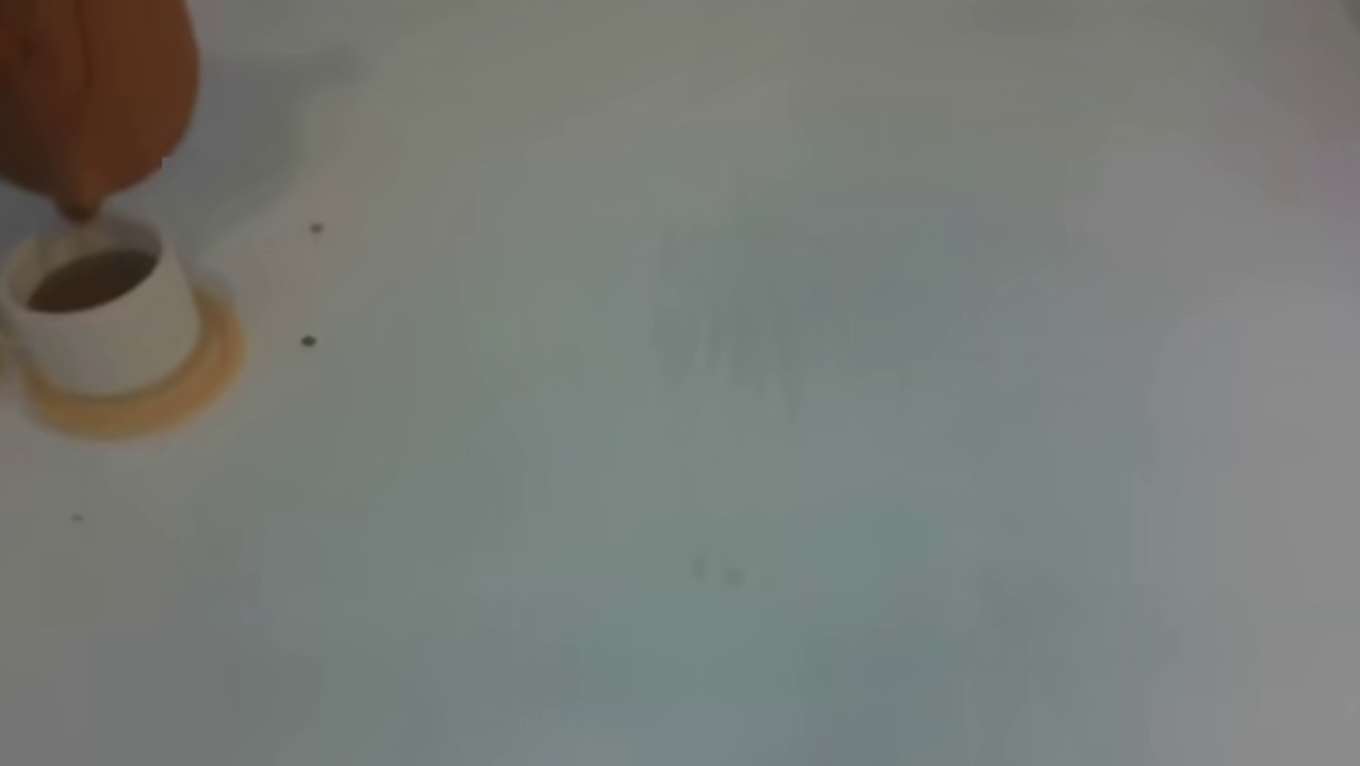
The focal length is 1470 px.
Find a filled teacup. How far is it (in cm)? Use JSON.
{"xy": [96, 300], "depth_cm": 46.7}
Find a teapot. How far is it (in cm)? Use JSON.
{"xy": [57, 84], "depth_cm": 41.2}
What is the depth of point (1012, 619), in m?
0.398
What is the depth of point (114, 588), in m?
0.427
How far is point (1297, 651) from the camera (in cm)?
38.7
